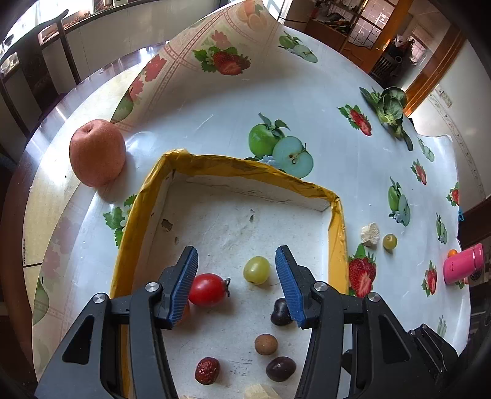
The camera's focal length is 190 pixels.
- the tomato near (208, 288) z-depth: 14 cm
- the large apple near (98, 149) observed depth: 14 cm
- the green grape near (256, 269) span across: 2 cm
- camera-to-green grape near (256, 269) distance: 16 cm
